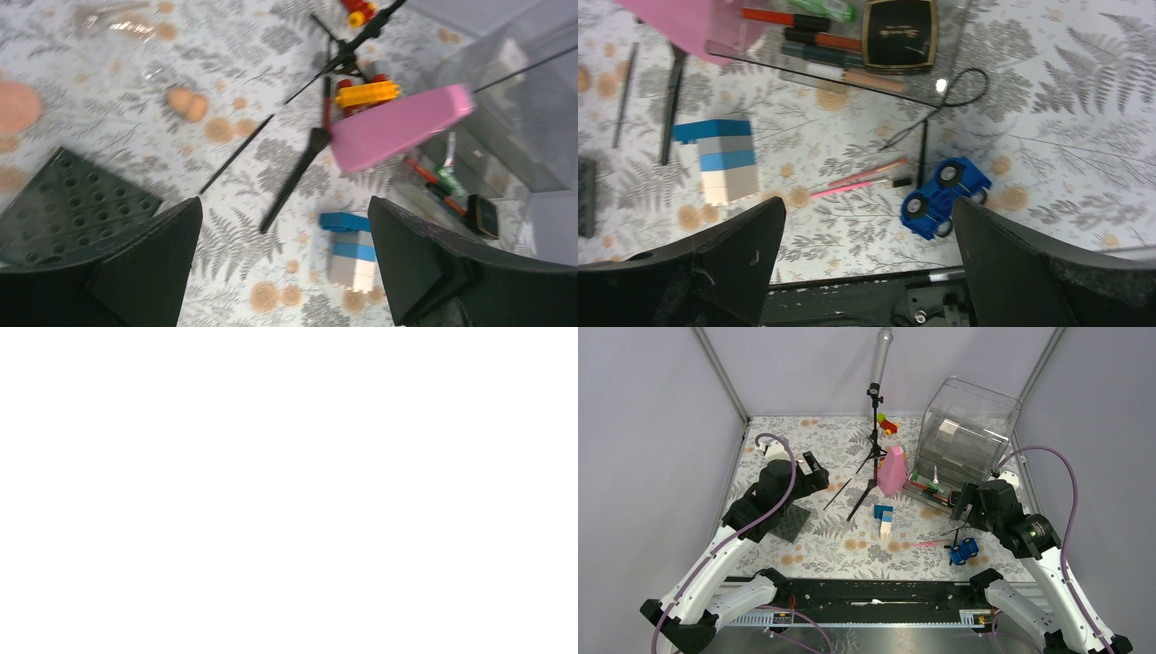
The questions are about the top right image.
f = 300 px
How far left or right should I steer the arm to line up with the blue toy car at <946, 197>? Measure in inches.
right by 3 inches
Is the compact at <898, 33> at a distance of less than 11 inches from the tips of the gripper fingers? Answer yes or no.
yes
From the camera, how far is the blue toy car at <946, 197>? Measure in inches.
roughly 12 inches
